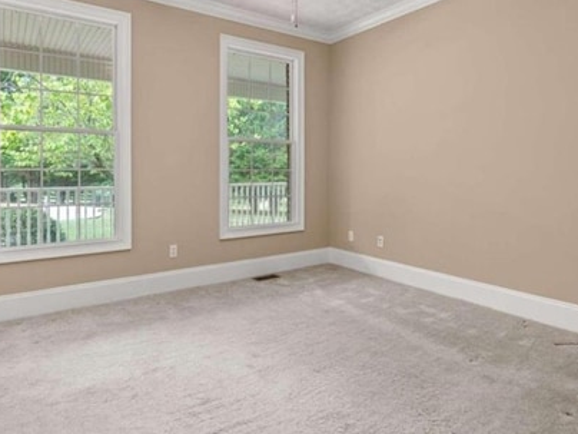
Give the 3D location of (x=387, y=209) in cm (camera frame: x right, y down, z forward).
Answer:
(101, -9, 453)

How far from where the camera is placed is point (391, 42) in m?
4.32

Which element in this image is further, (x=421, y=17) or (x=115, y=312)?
(x=421, y=17)

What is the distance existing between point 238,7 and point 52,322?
10.7 feet

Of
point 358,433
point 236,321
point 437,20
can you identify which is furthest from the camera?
point 437,20

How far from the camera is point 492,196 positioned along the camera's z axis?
11.9ft

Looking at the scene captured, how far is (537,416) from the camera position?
2.08 meters

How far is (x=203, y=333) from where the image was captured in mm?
3006

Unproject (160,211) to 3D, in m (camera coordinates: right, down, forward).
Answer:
(-1.20, -0.06, 3.91)

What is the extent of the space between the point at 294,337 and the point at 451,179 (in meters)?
2.07

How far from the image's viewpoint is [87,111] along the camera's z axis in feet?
11.4

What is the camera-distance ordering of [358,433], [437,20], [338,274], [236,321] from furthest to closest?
[338,274]
[437,20]
[236,321]
[358,433]

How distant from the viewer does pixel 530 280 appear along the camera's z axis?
342 centimetres

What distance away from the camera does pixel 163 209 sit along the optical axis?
3926mm

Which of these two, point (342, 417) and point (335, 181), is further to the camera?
point (335, 181)

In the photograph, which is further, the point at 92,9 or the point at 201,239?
the point at 201,239

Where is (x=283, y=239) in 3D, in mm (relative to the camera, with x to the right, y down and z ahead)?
(-69, 248, 4839)

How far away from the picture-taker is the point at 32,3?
3106 mm

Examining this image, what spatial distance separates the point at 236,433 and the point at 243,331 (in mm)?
1165

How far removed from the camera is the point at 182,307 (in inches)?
140

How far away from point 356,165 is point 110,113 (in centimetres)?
265

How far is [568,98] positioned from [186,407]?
3.19 m

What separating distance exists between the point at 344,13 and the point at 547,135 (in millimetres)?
2295
